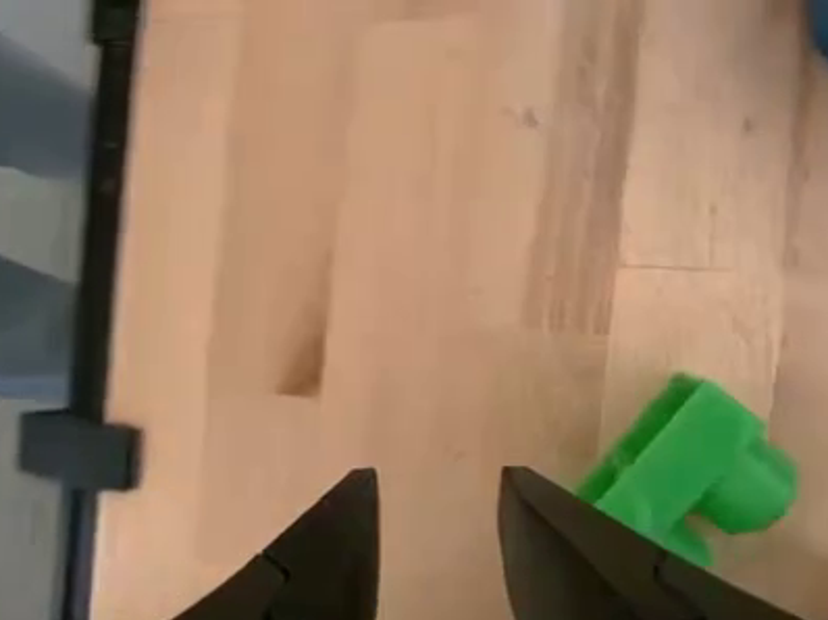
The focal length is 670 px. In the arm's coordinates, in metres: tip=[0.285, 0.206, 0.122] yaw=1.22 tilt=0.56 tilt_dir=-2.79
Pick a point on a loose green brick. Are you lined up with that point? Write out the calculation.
Loose green brick: pixel (691, 485)
Going straight down, the gripper lands at: (538, 456)
Gap right in the image ≈ 0.043 m
Gap up in the image ≈ -0.006 m
Image right, in the arm's axes = (cos(yaw), sin(yaw)) = (cos(1.22), sin(1.22)) = (0.344, 0.939)
Image up, in the arm's axes = (-sin(yaw), cos(yaw)) = (-0.939, 0.344)
Move = gap right * image right + gap up * image up = 0.043 * (0.344, 0.939) + (-0.006) * (-0.939, 0.344) = (0.020, 0.038) m
New position = tip + move = (0.285, 0.206) + (0.020, 0.038) = (0.305, 0.244) m
Distance to move = sqrt(0.020^2 + 0.038^2) = 0.043 m
Lined up (within 0.02 m)? 0.043 >= 0.02, so no
